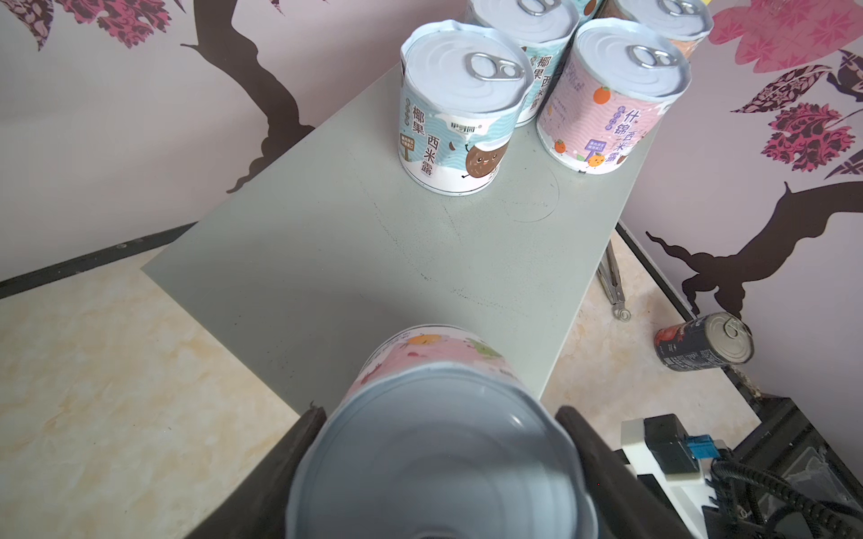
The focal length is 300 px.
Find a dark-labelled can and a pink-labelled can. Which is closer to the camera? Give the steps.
Dark-labelled can: at (711, 341), depth: about 45.3 cm
Pink-labelled can: at (627, 73), depth: about 18.4 cm
Compare the depths: 18.4 < 45.3
Answer: pink-labelled can
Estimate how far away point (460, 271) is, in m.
0.182
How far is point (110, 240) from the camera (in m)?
0.514
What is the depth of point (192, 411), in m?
0.428
